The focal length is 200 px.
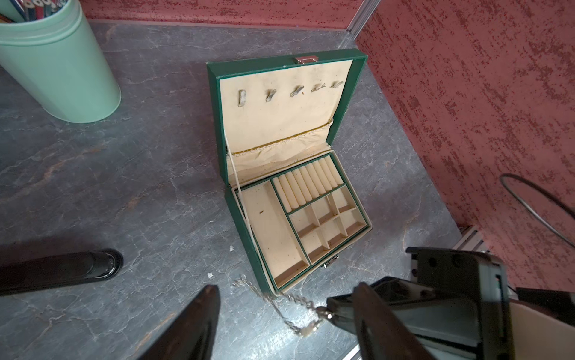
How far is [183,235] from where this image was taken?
32.7 centimetres

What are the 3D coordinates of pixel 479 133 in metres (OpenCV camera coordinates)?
(0.519, -0.114, 0.541)

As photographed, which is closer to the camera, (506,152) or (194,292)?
(194,292)

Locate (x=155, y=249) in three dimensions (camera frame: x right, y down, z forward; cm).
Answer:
(-19.7, 10.0, 30.8)

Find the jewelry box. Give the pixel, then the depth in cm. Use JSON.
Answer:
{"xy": [244, 227], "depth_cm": 31.1}

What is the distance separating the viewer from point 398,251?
18.77 inches

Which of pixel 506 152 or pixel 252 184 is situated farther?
pixel 506 152

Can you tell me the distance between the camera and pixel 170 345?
61mm

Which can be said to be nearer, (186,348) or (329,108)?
(186,348)

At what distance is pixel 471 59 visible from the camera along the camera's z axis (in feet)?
1.686

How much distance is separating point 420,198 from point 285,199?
434mm

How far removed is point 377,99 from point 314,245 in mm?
508

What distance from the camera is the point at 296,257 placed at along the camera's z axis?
34.0 centimetres

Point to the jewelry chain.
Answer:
[308,304]

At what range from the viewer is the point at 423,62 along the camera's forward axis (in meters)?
0.604

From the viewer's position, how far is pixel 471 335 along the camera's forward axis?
0.112m

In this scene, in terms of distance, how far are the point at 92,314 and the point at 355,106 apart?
2.188 ft

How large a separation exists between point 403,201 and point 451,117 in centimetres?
28.0

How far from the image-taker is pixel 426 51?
589 mm
